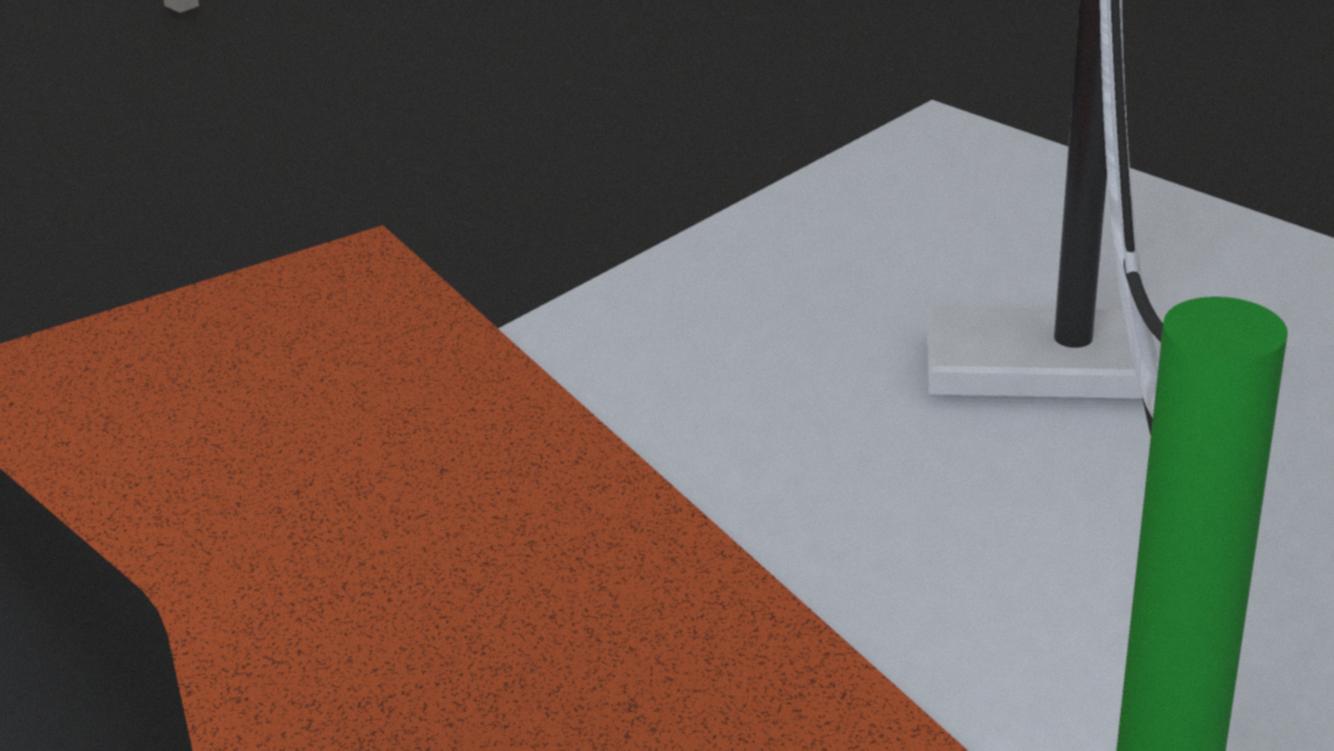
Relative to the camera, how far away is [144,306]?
0.957 metres

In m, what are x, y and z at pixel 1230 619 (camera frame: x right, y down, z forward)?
(0.148, 0.064, 0.539)

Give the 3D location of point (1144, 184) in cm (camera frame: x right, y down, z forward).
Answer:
(23.9, -9.6, 102.7)

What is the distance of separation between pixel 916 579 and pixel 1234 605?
23.7 centimetres

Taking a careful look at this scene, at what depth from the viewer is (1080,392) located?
2.818 ft

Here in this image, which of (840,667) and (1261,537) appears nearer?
(840,667)

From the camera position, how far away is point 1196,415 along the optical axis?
0.504 meters

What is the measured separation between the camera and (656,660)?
73.1 centimetres

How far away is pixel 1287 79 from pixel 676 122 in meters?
0.764

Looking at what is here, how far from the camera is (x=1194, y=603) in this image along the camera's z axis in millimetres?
534

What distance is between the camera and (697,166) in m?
2.409

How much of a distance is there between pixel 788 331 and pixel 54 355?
1.083 ft

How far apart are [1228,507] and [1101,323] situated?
0.375 meters

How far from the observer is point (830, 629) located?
0.742m

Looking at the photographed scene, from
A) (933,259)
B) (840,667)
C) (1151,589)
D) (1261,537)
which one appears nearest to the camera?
(1151,589)

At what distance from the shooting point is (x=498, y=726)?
705 mm

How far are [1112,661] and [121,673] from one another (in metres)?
0.442

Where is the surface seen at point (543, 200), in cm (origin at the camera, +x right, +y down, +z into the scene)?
(-14.1, -20.0, 235.0)

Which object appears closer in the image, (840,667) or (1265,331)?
(1265,331)

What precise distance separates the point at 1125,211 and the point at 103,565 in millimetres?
422

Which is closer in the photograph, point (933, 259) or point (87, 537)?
point (87, 537)

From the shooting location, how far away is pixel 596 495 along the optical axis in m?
0.817

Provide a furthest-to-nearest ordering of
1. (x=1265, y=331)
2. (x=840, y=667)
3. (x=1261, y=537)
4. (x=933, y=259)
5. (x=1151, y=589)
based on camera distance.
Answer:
(x=933, y=259)
(x=1261, y=537)
(x=840, y=667)
(x=1151, y=589)
(x=1265, y=331)
